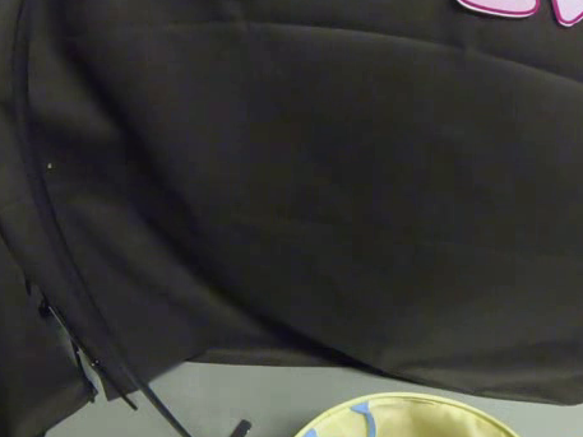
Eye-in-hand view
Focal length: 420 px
The distance between the lens and pixel (341, 110) is 58.4 cm.
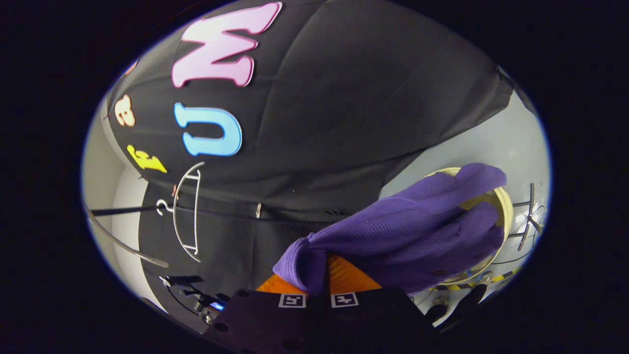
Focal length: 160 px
The distance between the lens and pixel (379, 119) is 50.2 cm.
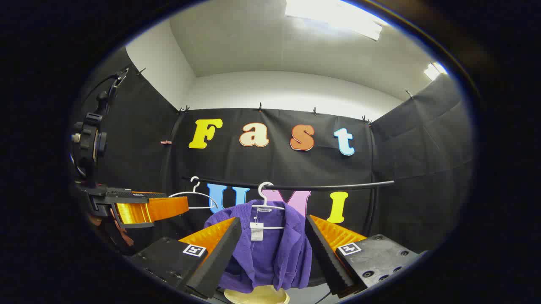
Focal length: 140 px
The distance between the lens and pixel (251, 162) is 93.1 cm.
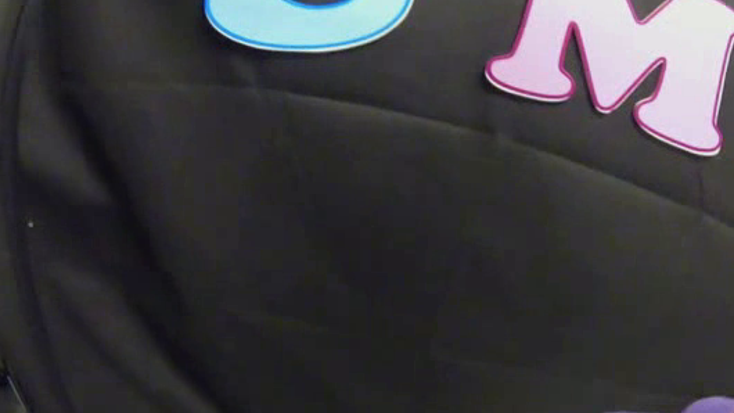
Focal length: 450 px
The distance between the lens and pixel (481, 155) is 56.3 cm.
